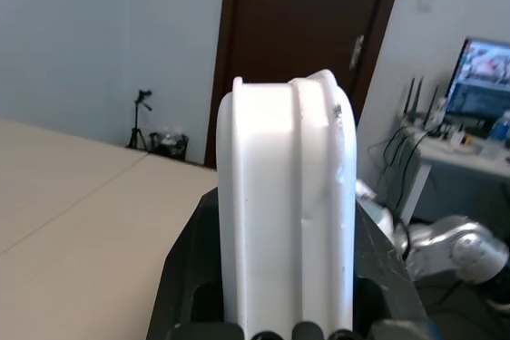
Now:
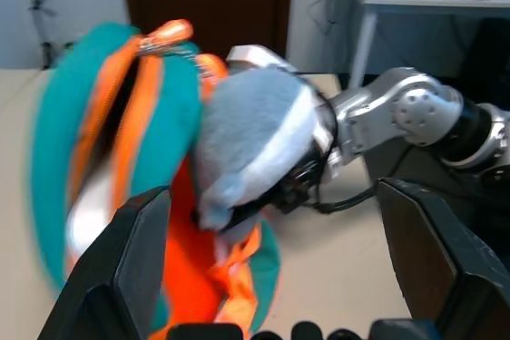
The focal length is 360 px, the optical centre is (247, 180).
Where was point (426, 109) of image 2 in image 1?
[478, 252]
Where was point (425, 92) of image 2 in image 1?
[478, 238]
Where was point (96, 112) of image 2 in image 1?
hidden
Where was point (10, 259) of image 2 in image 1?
[110, 296]
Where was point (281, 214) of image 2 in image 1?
hidden
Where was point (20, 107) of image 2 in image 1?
[131, 178]
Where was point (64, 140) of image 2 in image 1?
hidden
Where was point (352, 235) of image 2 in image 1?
out of view
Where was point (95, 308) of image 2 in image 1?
on the gripper
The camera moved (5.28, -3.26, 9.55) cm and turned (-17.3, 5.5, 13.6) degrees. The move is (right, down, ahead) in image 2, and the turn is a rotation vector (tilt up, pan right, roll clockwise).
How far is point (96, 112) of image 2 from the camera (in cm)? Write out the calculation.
Match in image 1: hidden, so can't triangulate
Depth ≈ 21.0 cm
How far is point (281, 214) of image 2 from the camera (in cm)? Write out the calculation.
Match in image 1: hidden, so can't triangulate
Depth ≈ 44.2 cm
